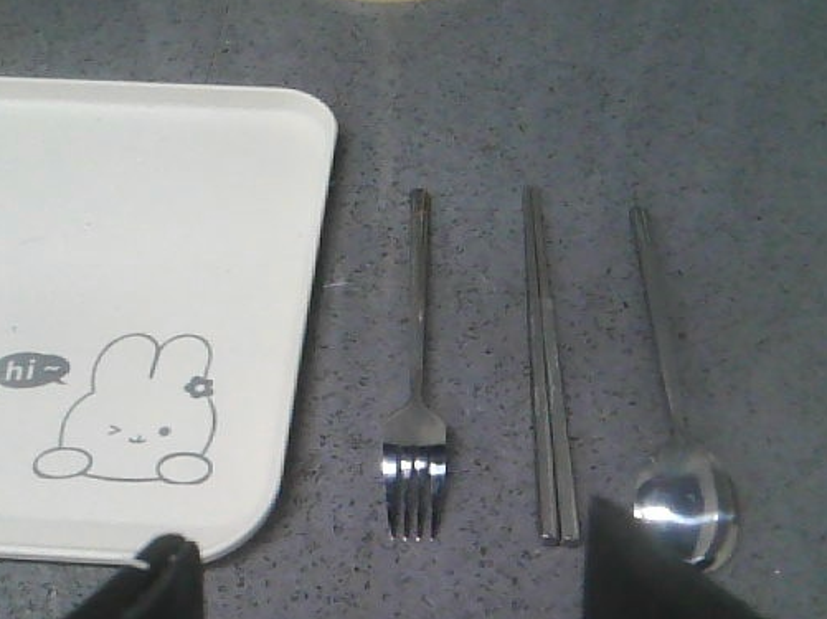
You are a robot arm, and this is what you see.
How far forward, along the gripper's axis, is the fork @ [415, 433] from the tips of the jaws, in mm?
Around 192 millimetres forward.
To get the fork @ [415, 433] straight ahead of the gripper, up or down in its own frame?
In the tool frame, pointing straight at the fork @ [415, 433] requires the gripper to move down.
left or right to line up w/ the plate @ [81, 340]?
The answer is left.
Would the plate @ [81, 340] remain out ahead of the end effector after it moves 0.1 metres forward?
yes
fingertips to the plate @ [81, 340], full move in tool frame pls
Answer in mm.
It's 133 millimetres left, 42 millimetres down and 231 millimetres forward.
